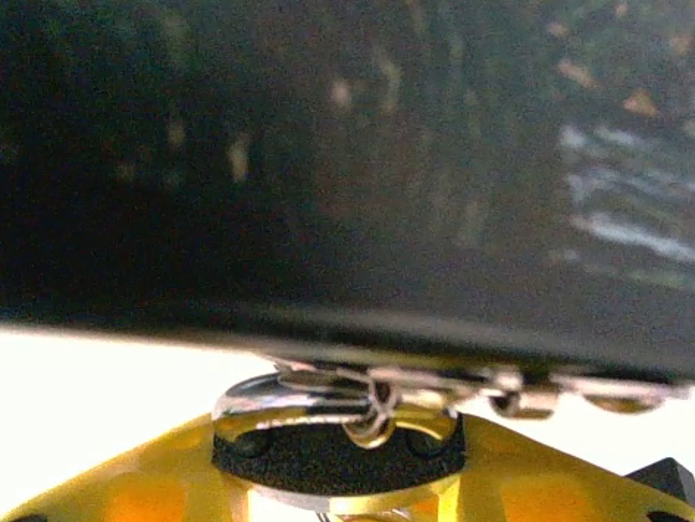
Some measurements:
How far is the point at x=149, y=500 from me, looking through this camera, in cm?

7.2 cm

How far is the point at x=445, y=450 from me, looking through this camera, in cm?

8.0 cm

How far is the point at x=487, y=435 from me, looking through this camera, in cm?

8.3 cm

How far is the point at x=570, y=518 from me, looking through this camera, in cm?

7.1 cm

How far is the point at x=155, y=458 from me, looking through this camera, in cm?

7.7 cm

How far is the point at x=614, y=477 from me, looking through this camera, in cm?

7.1 cm

